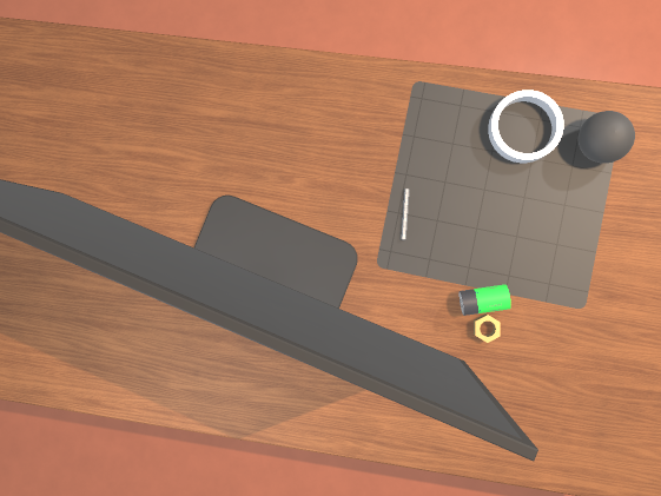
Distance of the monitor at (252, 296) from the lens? 20.9 inches.
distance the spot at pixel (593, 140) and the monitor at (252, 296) 19.0 inches.
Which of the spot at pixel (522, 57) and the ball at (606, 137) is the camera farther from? The spot at pixel (522, 57).
